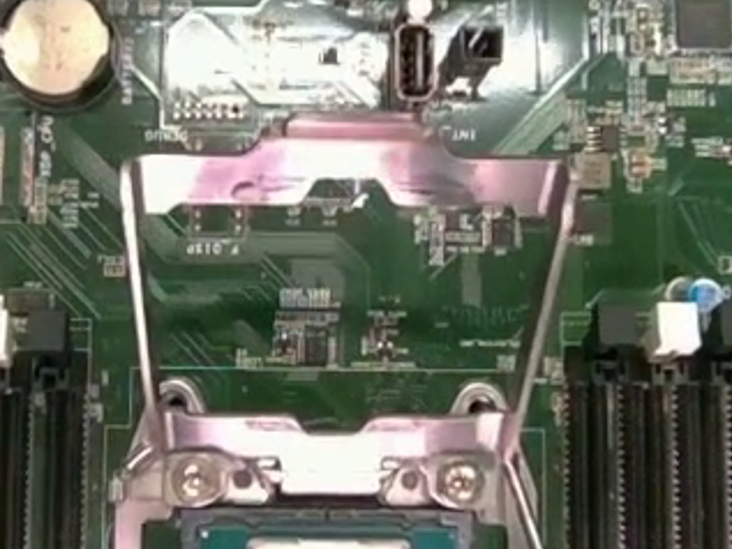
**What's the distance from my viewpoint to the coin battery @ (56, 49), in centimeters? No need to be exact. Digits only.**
16

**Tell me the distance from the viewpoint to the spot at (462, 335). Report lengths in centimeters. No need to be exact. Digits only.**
17

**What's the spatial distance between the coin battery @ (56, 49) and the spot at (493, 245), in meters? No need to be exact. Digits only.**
0.09

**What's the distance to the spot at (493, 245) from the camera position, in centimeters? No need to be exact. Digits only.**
17

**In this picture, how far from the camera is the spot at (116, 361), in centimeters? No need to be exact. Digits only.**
16

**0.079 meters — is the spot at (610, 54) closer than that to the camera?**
No.

